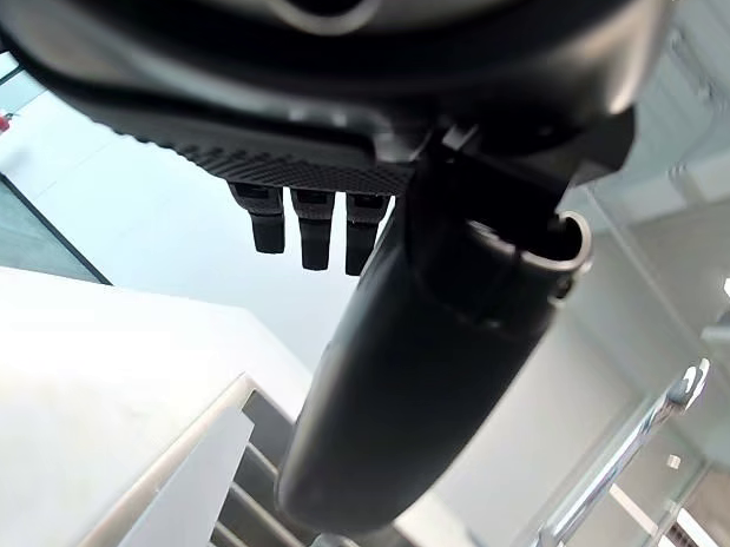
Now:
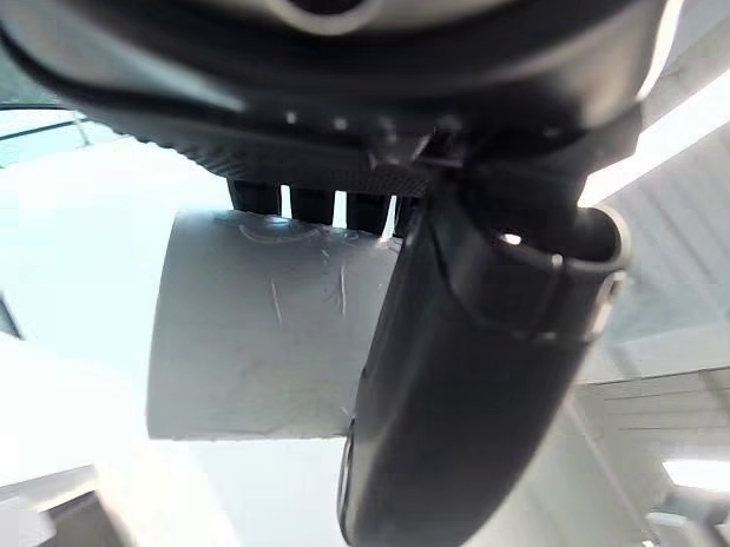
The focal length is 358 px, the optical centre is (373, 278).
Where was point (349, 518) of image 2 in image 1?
on the gripper
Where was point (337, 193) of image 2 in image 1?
on the gripper
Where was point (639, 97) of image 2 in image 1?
on the gripper
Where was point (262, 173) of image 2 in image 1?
on the gripper
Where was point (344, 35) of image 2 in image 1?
on the gripper
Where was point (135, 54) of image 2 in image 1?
on the gripper
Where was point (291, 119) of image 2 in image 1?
on the gripper
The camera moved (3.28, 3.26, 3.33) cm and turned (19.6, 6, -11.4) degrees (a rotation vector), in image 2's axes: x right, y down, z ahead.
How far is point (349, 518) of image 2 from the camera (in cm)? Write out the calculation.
Match in image 1: it moves with the camera, so can't triangulate
Estimated depth ≈ 8.5 cm
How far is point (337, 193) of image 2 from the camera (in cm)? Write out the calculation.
Match in image 1: it moves with the camera, so can't triangulate
Estimated depth ≈ 10.4 cm
